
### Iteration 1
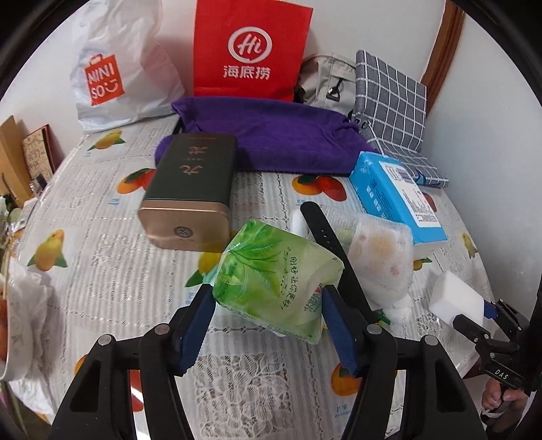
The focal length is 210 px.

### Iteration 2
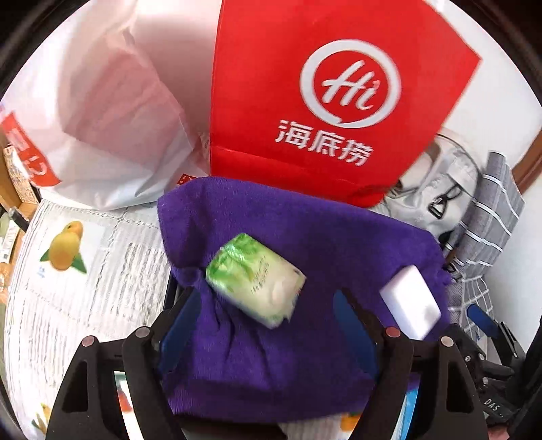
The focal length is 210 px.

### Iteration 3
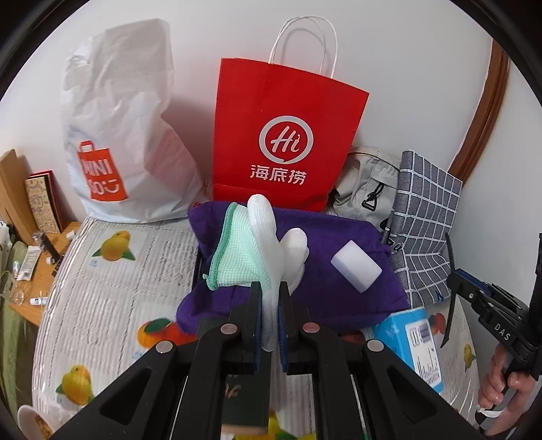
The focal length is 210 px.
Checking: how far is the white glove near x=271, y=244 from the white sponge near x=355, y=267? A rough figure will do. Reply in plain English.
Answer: In the real scene, the white glove near x=271, y=244 and the white sponge near x=355, y=267 are separated by 0.25 metres, point to point.
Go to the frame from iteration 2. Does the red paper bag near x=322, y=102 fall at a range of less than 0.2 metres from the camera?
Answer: yes
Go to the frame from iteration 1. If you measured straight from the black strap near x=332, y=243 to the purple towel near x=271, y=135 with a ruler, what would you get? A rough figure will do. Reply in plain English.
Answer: Straight-line distance, the black strap near x=332, y=243 to the purple towel near x=271, y=135: 0.26 metres.
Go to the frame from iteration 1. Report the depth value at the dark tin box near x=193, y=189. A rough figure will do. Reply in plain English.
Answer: The image puts the dark tin box near x=193, y=189 at a depth of 0.16 metres.
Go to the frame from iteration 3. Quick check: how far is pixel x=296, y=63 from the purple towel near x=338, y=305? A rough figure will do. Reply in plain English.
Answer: In the real scene, pixel x=296, y=63 and the purple towel near x=338, y=305 are separated by 0.44 metres, point to point.
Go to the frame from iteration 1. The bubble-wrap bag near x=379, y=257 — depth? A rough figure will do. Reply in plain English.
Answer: The depth of the bubble-wrap bag near x=379, y=257 is 0.17 metres.
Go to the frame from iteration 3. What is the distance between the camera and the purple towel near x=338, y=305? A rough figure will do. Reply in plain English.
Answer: In camera coordinates, the purple towel near x=338, y=305 has a depth of 0.30 metres.
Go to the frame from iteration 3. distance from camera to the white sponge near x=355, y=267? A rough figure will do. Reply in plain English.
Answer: The white sponge near x=355, y=267 sits 0.32 metres from the camera.
